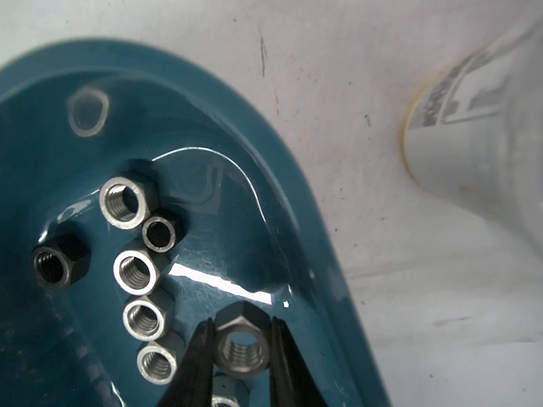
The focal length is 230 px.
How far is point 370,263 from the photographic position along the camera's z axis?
11.4cm

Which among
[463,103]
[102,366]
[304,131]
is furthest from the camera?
[102,366]

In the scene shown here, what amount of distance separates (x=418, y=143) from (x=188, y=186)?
9.6 cm

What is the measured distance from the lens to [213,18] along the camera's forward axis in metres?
0.09

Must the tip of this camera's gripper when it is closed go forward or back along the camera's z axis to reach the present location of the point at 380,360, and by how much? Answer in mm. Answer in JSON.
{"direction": "forward", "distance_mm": 30}

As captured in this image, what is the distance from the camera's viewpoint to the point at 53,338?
11.3cm

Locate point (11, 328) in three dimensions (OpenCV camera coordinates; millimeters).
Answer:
(-130, 58, 99)

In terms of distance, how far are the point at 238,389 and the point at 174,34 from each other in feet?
0.55

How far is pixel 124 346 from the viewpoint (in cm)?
12.6

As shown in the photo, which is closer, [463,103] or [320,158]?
[463,103]

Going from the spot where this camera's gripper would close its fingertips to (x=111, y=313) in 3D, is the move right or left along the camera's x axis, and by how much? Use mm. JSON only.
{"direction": "left", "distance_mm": 82}

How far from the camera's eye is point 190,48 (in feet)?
0.32

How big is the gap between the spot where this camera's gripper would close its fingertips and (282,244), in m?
0.04

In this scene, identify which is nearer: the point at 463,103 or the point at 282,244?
the point at 463,103

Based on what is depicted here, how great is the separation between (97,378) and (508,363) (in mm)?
219

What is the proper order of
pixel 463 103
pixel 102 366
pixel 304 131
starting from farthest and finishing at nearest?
pixel 102 366 > pixel 304 131 > pixel 463 103

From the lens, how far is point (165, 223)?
0.10 m

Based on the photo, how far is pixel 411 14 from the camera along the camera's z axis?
0.307ft

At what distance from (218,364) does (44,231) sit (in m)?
0.12

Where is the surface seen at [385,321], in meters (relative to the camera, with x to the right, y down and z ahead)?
(0.055, 0.054, 0.120)

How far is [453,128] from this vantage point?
0.07m

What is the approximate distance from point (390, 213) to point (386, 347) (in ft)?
0.21

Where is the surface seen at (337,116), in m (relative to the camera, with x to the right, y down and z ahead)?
(0.027, -0.035, 0.101)

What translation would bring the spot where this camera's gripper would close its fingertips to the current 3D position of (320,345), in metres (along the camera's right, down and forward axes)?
(0.036, 0.016, 0.025)

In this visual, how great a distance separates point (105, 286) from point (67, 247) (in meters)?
0.03

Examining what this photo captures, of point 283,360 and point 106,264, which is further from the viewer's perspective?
point 106,264

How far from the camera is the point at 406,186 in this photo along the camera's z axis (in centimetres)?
10.7
